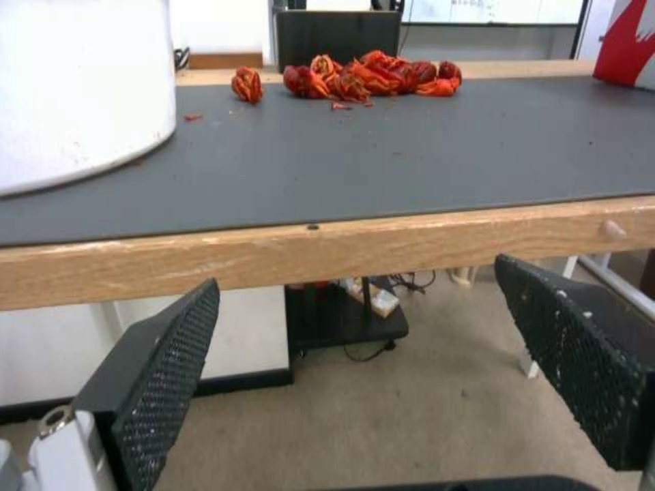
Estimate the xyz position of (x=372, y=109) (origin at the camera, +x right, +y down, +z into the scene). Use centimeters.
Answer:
(5.0, -11.6, 37.1)

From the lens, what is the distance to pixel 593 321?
77 millimetres

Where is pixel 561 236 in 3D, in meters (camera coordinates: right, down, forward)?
(0.133, -0.005, 0.185)

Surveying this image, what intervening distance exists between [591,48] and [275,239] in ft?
11.70

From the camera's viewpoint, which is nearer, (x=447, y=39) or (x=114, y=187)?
(x=114, y=187)

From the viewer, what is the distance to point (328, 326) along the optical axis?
3.940 ft

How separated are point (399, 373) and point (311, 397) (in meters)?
0.31

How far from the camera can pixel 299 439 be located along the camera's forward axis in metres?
0.97

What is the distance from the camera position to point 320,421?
101.6 cm

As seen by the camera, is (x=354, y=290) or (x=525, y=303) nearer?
(x=525, y=303)

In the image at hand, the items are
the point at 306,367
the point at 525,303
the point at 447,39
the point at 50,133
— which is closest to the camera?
the point at 525,303

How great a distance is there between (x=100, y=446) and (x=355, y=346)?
1203 mm

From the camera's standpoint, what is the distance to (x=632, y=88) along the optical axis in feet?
1.58

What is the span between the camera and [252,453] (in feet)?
3.10

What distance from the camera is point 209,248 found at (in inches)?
6.47

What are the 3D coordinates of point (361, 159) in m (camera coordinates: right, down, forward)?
(0.026, -0.049, 0.244)

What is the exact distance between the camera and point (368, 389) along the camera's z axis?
1097mm

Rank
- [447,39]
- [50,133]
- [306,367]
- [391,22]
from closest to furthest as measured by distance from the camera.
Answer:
1. [50,133]
2. [391,22]
3. [306,367]
4. [447,39]

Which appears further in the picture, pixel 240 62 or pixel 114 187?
pixel 240 62

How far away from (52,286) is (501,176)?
26.2 centimetres

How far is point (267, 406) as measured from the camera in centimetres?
105.1

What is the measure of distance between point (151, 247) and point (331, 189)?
10.1 centimetres

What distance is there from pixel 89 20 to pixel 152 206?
85 millimetres
